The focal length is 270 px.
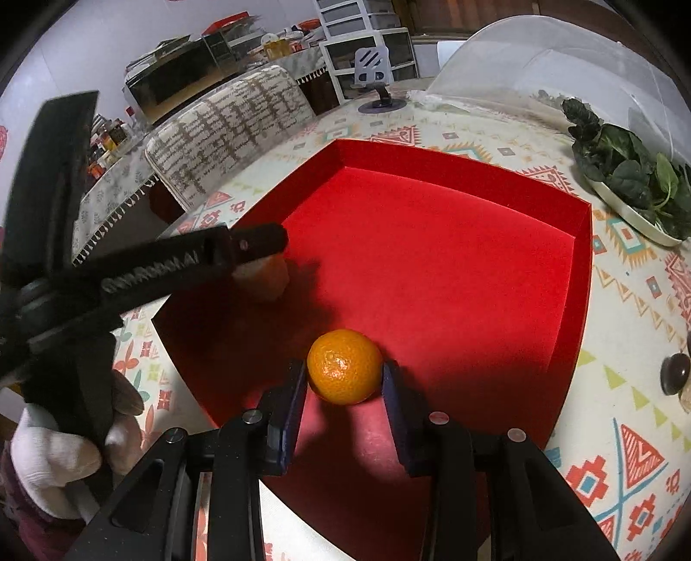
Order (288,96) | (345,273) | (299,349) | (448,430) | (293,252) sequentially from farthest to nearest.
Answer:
(288,96) > (293,252) > (345,273) > (299,349) > (448,430)

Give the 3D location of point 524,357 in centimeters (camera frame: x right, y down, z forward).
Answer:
(9.7, 3.2, 11.4)

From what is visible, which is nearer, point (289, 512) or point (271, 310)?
point (289, 512)

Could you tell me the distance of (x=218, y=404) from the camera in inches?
5.17

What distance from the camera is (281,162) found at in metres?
0.312

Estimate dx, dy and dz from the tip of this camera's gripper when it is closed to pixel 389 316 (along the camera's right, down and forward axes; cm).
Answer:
(2.6, -2.6, 2.2)

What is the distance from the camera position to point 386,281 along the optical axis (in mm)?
164

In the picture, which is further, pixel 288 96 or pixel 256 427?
pixel 288 96

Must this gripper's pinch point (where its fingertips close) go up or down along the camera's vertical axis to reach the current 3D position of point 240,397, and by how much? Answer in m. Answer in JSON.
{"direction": "down", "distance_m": 0.025}

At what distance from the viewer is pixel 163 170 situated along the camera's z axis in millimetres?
406

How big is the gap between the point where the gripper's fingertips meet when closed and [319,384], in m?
0.020

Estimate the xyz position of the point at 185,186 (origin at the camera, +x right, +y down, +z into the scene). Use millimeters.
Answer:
(-327, -233, 450)

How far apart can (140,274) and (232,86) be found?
2.059 ft

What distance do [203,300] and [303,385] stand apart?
0.444 ft

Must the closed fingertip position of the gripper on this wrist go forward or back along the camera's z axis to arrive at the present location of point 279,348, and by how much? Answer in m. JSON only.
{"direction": "forward", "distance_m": 0.030}

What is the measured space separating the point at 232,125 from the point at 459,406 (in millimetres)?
624

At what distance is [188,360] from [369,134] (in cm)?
32.2

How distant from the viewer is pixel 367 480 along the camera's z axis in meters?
0.105

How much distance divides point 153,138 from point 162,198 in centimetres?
91.9

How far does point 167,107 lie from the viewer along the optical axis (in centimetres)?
71.7

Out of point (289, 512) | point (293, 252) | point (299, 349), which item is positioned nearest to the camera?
point (289, 512)

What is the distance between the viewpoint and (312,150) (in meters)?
0.308

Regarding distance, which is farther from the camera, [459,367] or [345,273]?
[345,273]

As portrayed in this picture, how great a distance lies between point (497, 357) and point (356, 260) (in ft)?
0.360

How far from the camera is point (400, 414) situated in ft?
0.270

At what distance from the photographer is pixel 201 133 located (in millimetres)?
420

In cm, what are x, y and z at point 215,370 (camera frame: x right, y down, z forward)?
(-8.6, 5.0, 16.2)
